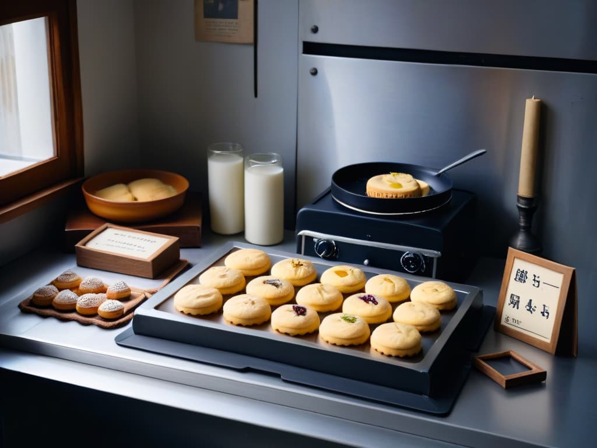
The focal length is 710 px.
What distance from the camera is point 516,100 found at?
1.78 m

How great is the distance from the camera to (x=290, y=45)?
197 cm

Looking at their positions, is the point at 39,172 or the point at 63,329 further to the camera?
the point at 39,172

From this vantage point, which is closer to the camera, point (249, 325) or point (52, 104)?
point (249, 325)

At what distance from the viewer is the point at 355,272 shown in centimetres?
154

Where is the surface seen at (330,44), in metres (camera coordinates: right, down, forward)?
(0.09, -0.49, 1.94)

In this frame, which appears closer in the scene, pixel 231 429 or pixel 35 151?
pixel 231 429

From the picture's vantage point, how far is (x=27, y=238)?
183 cm

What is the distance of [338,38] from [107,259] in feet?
2.74

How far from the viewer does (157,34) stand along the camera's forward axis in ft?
6.86

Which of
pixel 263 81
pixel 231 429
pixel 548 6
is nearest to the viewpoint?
pixel 231 429

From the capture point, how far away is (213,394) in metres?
1.34

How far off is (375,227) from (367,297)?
0.82 ft

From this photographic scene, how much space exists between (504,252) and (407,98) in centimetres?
49

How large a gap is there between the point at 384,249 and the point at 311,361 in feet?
1.38

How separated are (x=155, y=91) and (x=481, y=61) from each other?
963mm

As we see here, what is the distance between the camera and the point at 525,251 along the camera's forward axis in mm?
1788

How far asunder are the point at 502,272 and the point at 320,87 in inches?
27.4

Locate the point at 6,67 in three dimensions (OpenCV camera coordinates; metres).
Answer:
(-0.70, -0.38, 1.71)

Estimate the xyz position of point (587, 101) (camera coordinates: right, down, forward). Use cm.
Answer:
(70, -30, 172)

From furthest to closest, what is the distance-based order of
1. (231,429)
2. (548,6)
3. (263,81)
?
(263,81), (548,6), (231,429)

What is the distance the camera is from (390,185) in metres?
1.69

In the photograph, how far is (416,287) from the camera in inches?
58.9
